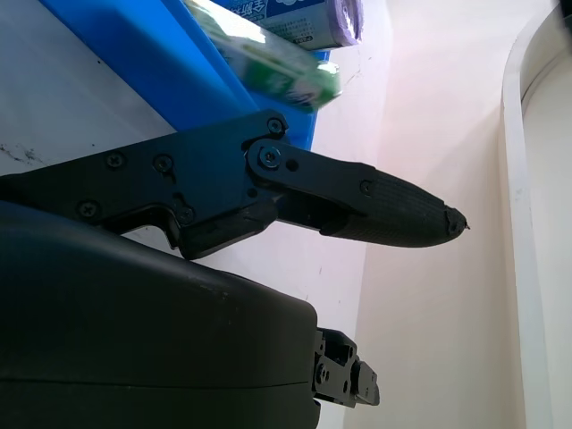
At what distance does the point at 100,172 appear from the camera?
0.069 meters

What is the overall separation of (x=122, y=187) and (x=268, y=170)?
3.0 cm

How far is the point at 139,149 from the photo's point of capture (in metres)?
0.072

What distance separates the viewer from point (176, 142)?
0.248ft

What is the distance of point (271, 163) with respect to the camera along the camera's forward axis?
0.079 metres

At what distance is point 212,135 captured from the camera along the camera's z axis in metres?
0.079

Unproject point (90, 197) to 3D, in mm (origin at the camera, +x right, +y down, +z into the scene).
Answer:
(-39, -4, 67)

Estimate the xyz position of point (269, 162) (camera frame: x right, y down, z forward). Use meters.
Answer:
(-0.005, -0.012, 0.079)

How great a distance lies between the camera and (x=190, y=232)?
0.074 metres

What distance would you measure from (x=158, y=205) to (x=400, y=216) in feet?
0.189

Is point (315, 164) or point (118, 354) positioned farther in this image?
point (315, 164)

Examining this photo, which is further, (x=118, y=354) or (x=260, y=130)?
(x=260, y=130)

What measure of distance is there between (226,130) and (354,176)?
0.032m

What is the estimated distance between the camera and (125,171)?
0.070 meters

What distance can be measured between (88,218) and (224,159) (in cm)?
3.0

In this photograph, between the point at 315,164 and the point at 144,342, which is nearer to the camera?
the point at 144,342

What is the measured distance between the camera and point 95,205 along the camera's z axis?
2.64 inches
